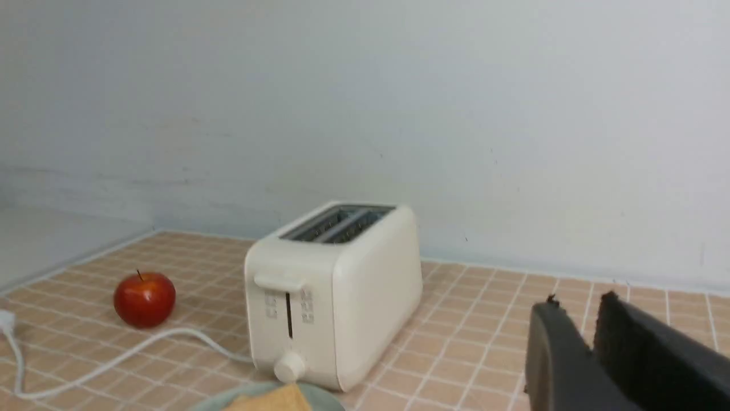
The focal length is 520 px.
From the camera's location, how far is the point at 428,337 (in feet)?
2.209

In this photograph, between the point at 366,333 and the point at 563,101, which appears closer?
the point at 366,333

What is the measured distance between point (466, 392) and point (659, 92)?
46.2 centimetres

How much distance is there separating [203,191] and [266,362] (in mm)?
586

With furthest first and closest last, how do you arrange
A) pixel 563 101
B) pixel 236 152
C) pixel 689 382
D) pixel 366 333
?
1. pixel 236 152
2. pixel 563 101
3. pixel 366 333
4. pixel 689 382

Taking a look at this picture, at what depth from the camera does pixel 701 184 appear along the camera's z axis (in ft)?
2.264

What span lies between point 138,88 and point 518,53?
2.478 feet

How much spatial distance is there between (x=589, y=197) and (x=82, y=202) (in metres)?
1.126

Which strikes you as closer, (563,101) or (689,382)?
(689,382)

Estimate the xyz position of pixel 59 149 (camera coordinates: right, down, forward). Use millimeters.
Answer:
(-745, -154, 1222)

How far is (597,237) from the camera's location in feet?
2.523

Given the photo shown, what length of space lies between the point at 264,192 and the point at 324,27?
33.4 cm

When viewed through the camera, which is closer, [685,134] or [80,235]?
[685,134]

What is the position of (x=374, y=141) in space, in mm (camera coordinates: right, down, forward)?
(-3, -124, 875)

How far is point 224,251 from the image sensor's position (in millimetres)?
1010

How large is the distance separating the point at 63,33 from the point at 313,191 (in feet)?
2.139

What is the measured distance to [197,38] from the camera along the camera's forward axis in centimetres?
95.5

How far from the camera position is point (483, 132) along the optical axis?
31.23 inches

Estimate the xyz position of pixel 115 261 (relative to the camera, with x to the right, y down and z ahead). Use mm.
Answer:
(-503, 89, 1005)

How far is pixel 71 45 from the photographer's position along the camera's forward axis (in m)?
1.093

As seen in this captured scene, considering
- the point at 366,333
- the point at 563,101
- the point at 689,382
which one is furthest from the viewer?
the point at 563,101

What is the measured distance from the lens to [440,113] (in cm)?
81.2

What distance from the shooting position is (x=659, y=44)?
0.665 metres
